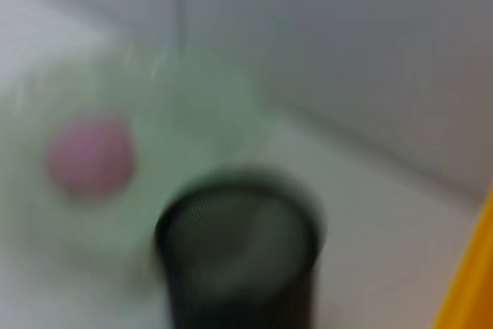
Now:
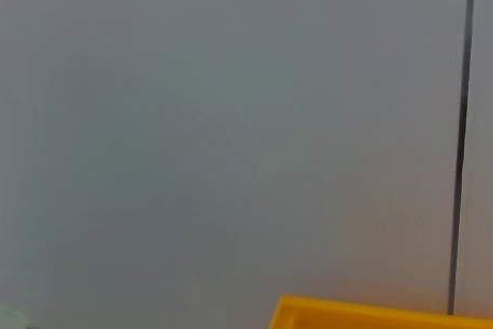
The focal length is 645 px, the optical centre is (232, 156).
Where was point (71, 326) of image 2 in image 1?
[278, 86]
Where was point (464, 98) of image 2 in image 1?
out of view
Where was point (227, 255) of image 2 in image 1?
[469, 38]
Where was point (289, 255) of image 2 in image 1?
out of view
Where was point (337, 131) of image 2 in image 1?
out of view
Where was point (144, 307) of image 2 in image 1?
[361, 78]
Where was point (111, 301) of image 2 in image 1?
[327, 68]
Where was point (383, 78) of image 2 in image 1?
out of view
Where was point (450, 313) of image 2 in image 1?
out of view
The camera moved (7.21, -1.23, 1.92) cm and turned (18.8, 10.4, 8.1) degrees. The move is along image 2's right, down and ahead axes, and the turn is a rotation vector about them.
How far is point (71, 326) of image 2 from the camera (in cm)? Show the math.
In image 1: (278, 86)
Lens distortion: small
With the camera's turn undone = (278, 86) rotated by (-18.8, -10.4, -8.1) degrees = (164, 303)
Shift in x = 164 - 71 = 93 px
Pixels from centre = 164 - 232 = -68 px
Depth = (focal length * move right - pixels from centre * move ahead) / shift = (645 * 7.21 - (-68) * 1.92) / 93 = (4650.45 - (-130.56)) / 93 = 4781.01 / 93 = 51.4 cm
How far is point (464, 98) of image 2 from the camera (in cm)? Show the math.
In image 1: out of view, so can't triangulate
Estimated depth ~ 30.2 cm
